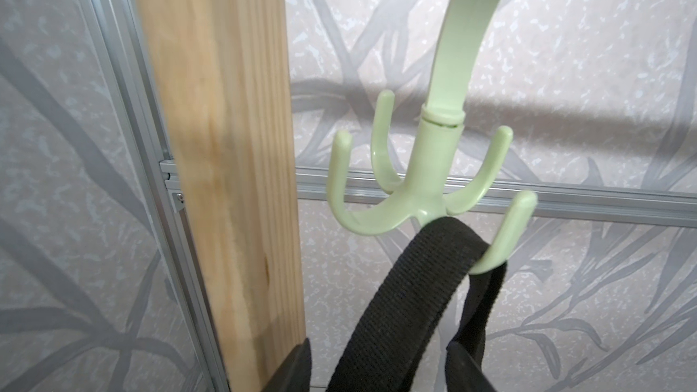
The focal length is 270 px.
- What side-to-side motion aligns the claw with the green hook seen at column 432, row 163 (centimeters)?
= right: 1.9
- Is moving up or moving down in the wrist cam view what aims the gripper at the green hook seen at column 432, row 163?
= up
- Along the line the hand is pointing, how far ahead of the fingertips does the green hook seen at column 432, row 163 lie (centimeters)?
= 2.8
